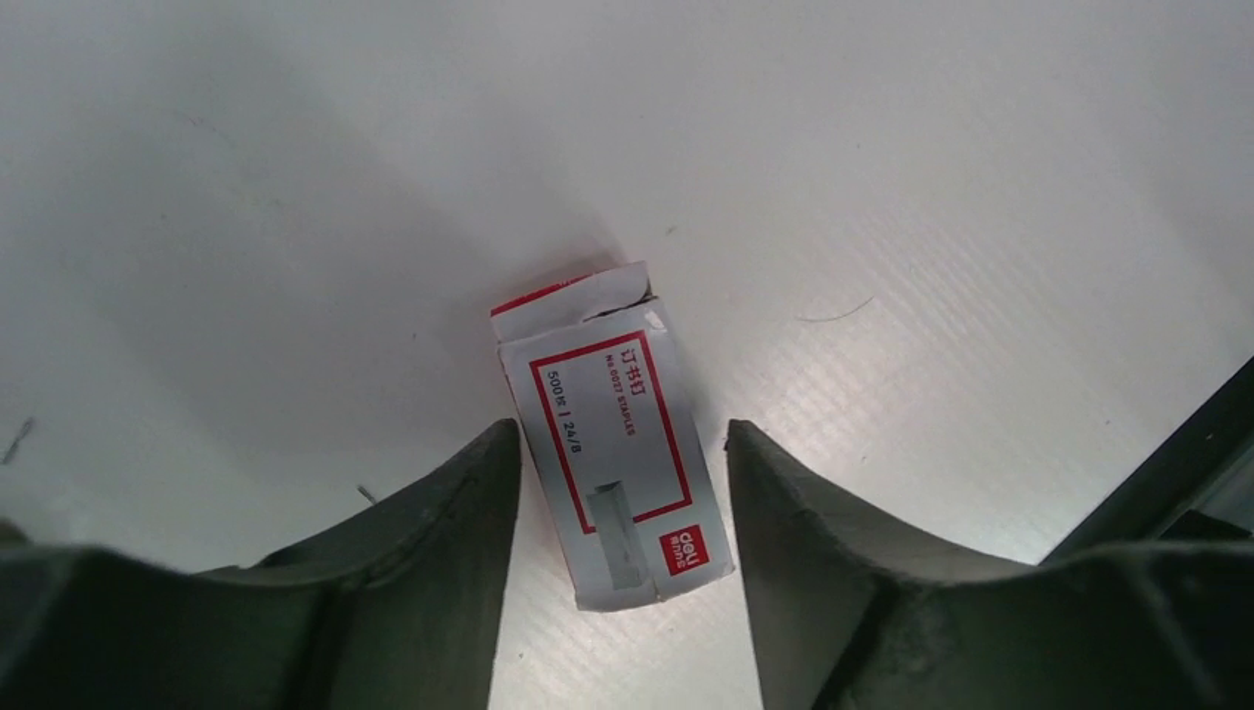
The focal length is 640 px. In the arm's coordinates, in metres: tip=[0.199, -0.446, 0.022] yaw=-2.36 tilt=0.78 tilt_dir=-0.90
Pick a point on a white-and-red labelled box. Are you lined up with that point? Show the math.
White-and-red labelled box: pixel (589, 363)
Going straight down, the gripper lands at: (623, 434)
Error right in the image ~ -0.008 m
Error up in the image ~ 0.018 m
Image right, in the arm's axes = (cos(yaw), sin(yaw)) = (cos(-2.36), sin(-2.36)) = (-0.710, -0.704)
Image up, in the arm's axes = (-sin(yaw), cos(yaw)) = (0.704, -0.710)
Move = error right * image right + error up * image up = -0.008 * (-0.710, -0.704) + 0.018 * (0.704, -0.710) = (0.018, -0.007) m
Goal = tip + move = (0.199, -0.446) + (0.018, -0.007) = (0.217, -0.453) m
Distance to move = sqrt(0.018**2 + (-0.007)**2) = 0.019 m
Lined up (within 0.02 m)? 0.019 < 0.02, so yes
